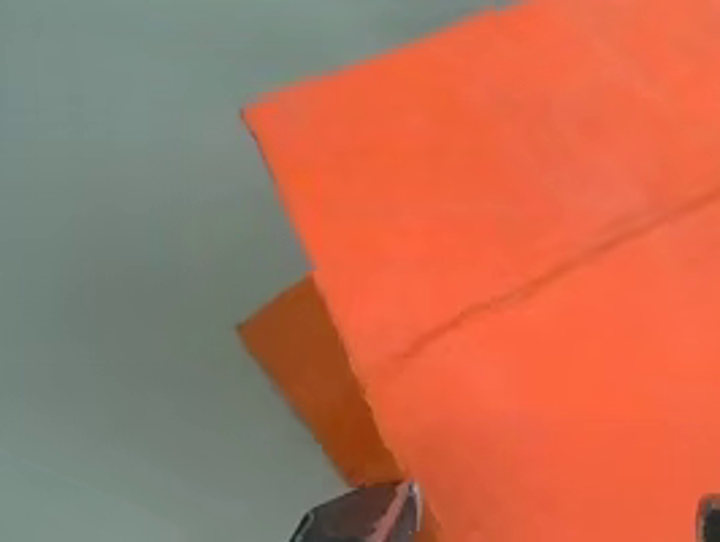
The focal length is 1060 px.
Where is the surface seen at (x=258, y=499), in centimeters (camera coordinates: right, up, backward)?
(-1.5, -3.5, -16.0)

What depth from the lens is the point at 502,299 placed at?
0.521 ft

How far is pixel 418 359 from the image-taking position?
0.151 metres

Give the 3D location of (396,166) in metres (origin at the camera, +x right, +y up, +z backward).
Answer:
(0.006, 0.016, -0.172)

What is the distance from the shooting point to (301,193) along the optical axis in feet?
0.552

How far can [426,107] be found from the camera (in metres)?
0.179

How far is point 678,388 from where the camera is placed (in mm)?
154

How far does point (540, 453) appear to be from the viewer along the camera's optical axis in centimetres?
14.5

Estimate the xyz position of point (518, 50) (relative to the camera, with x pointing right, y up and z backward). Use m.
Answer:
(0.028, 0.038, -0.187)

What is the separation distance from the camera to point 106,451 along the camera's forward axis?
0.171 metres

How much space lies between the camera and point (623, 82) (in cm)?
18.5

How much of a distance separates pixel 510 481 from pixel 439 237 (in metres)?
0.041

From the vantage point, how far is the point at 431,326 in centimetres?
15.5
